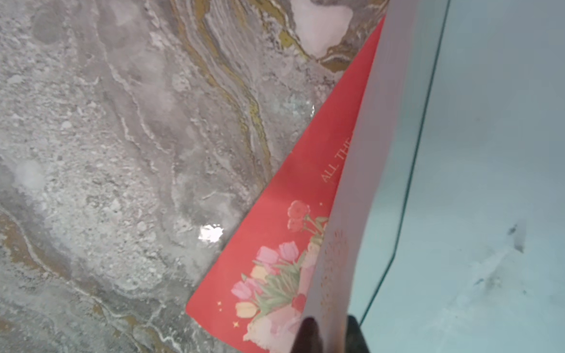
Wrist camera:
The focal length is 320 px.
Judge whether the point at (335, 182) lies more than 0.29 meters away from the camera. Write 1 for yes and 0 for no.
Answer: 0
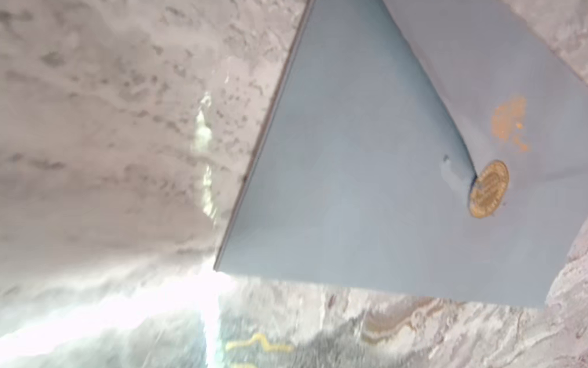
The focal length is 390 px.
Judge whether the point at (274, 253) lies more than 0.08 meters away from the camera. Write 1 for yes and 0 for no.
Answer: 1
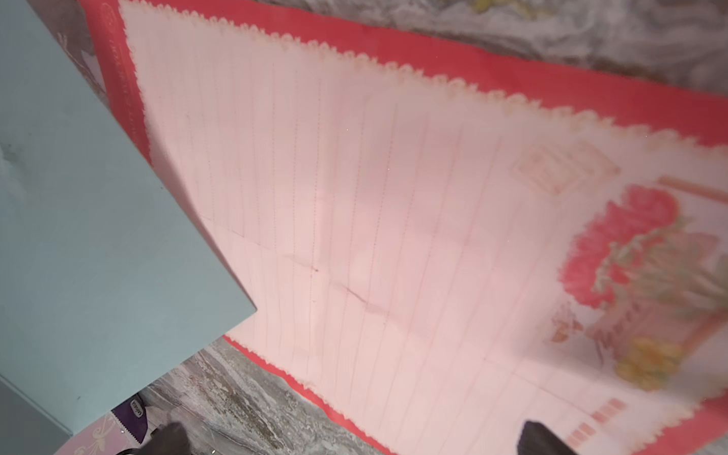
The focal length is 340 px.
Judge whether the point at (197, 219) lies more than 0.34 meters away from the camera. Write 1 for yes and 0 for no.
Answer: 0
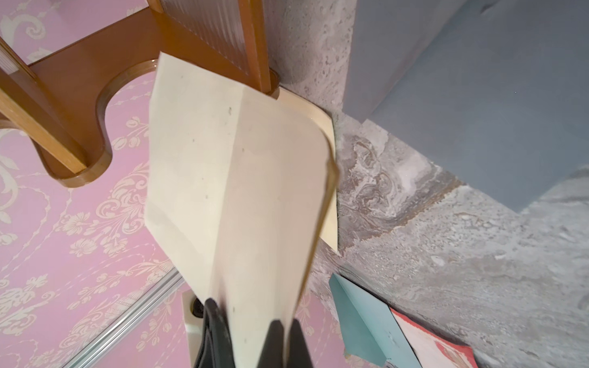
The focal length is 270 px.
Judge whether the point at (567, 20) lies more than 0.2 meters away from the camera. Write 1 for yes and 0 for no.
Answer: 0
